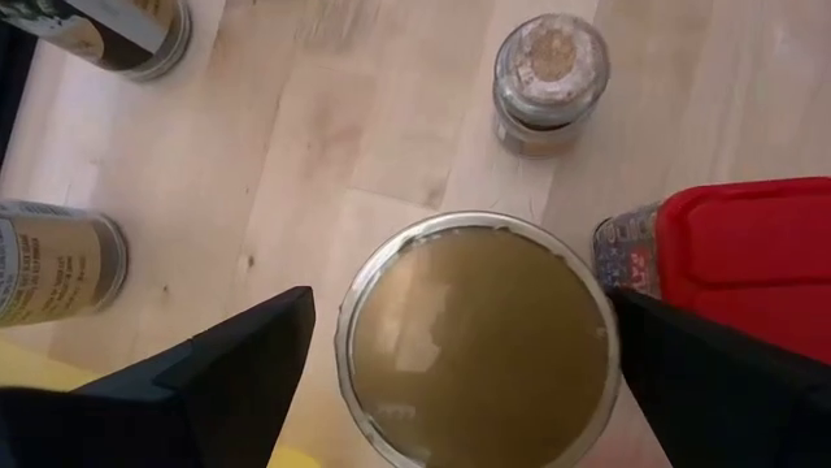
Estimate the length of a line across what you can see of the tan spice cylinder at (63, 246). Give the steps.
Actual size ≈ 5.3 cm
Edges: (63, 207), (63, 317)
Size in the image = 317 − 207 = 110 px
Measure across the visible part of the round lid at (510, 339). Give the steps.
Actual size ≈ 5.7 cm
Edges: (336, 339), (616, 339)
Size in the image = 616 − 336 = 280 px
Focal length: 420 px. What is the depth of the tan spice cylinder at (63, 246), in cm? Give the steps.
Depth = focal length × actual size / size in the image = 420 × 5.3 / 110 = 20.2 cm
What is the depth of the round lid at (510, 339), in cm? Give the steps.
Depth = focal length × actual size / size in the image = 420 × 5.7 / 280 = 8.6 cm
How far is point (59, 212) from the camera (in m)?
0.201
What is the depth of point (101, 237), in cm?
21.4
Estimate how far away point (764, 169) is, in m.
0.179
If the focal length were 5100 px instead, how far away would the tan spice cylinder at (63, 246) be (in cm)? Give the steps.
Depth = focal length × actual size / size in the image = 5100 × 5.3 / 110 = 245.7 cm
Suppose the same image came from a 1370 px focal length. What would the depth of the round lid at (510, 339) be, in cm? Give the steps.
Depth = focal length × actual size / size in the image = 1370 × 5.7 / 280 = 27.9 cm
